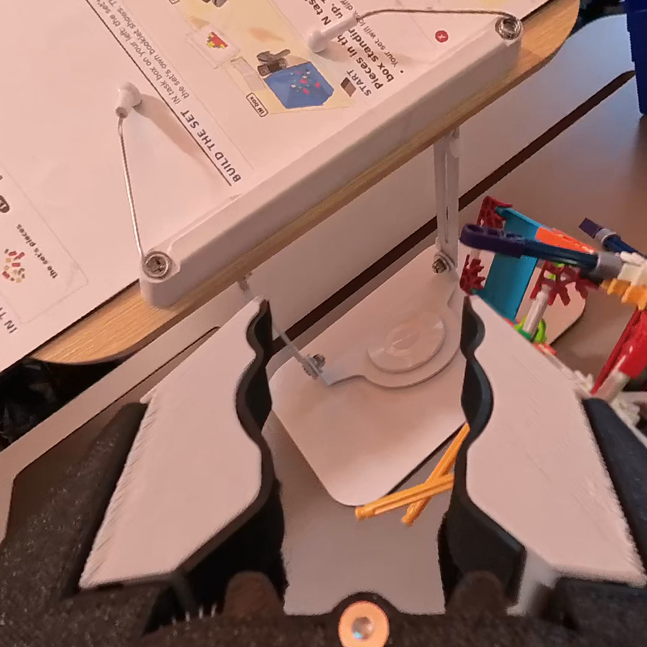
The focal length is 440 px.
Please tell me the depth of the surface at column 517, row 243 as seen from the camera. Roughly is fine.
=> 0.16 meters
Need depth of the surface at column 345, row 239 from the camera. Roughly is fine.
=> 0.51 meters
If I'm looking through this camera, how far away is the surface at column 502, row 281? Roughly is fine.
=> 0.26 meters
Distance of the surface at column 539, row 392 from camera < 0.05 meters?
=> no
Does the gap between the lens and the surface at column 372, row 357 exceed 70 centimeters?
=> no
